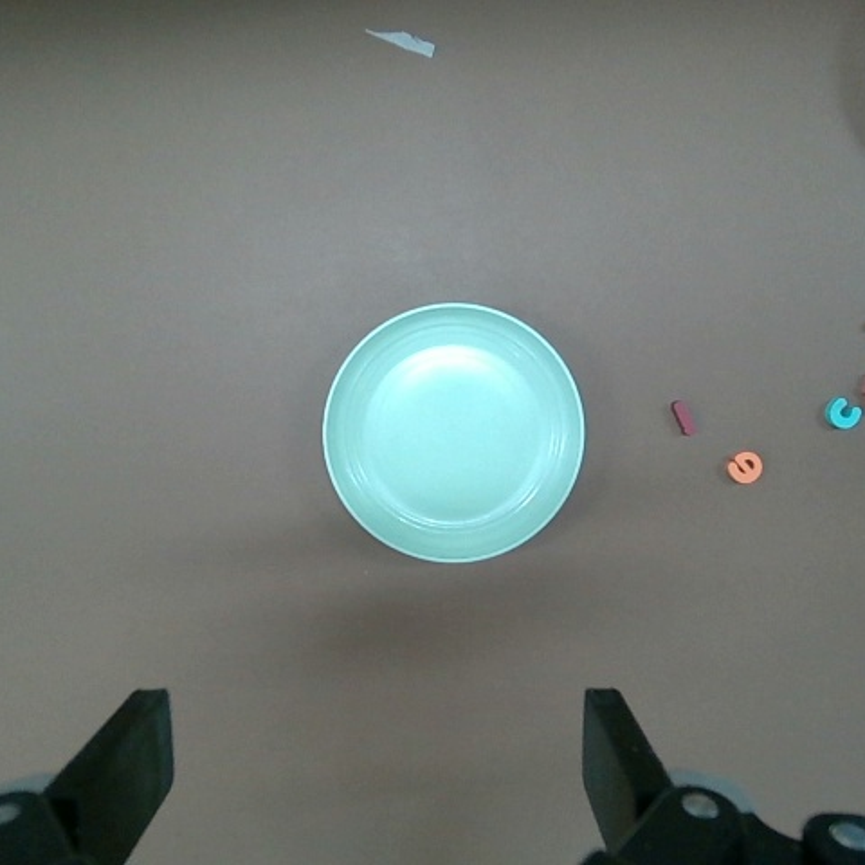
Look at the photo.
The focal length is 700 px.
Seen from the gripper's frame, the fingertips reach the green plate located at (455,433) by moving 34 mm to the right, 34 mm up and 388 mm forward.
